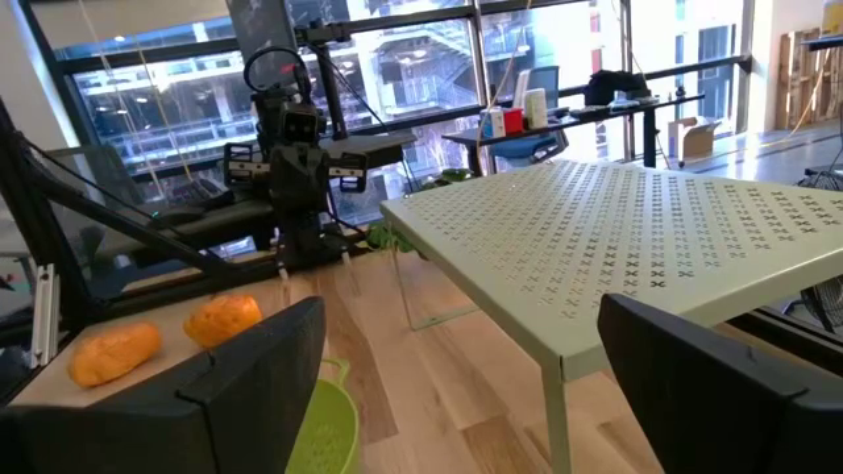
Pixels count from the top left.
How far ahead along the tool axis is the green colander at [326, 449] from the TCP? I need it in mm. 129 millimeters
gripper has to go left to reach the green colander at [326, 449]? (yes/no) Yes
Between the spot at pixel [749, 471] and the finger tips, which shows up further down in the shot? The spot at pixel [749, 471]
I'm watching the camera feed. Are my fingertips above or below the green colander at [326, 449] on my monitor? Above
